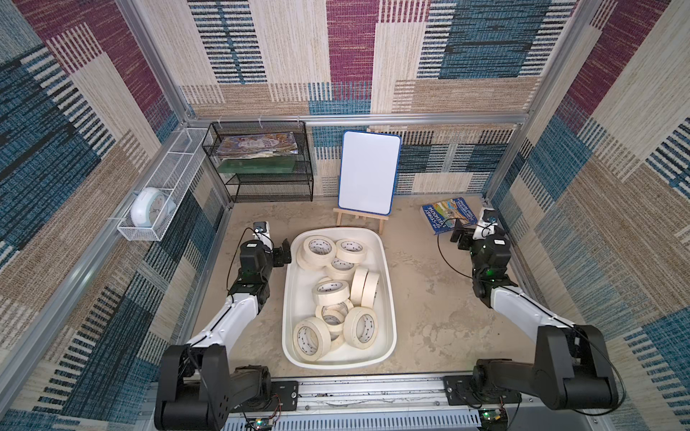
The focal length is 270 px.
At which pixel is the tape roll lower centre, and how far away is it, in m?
(334, 314), 0.855 m
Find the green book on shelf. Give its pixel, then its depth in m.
(228, 165), 1.047 m
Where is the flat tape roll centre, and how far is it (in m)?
(335, 291), 0.817 m
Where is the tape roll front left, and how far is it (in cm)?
(312, 334), 75.8 cm
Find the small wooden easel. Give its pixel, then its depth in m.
(381, 218), 1.057 m
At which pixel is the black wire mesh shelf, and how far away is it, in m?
(271, 161), 1.060 m
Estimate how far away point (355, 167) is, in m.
1.020
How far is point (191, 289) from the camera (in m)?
0.979
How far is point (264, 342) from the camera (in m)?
0.845
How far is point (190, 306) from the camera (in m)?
0.972
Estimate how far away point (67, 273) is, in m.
0.548
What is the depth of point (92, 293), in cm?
60.4
